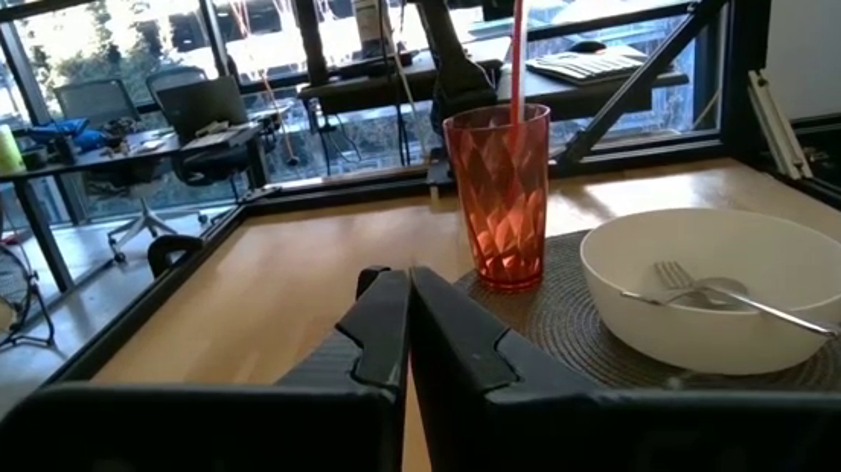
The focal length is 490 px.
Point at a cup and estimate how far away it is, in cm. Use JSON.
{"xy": [498, 149], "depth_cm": 41.0}
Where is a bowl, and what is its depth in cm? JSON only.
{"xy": [751, 248], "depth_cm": 38.1}
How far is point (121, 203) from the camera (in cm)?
369.8
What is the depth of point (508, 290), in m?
0.46
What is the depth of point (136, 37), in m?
3.43
